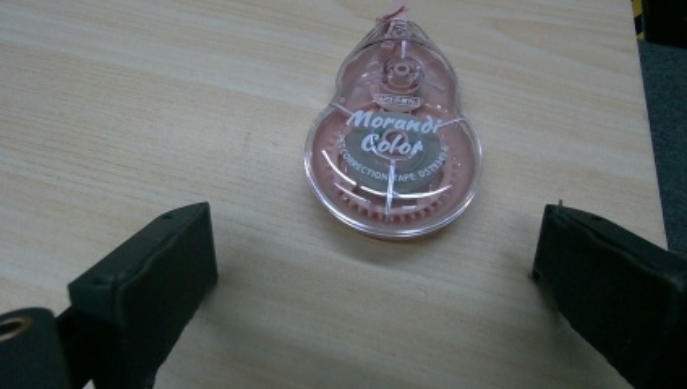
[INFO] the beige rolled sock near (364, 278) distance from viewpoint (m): not in the image
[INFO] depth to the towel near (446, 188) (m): not in frame
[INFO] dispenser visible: Y
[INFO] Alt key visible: N
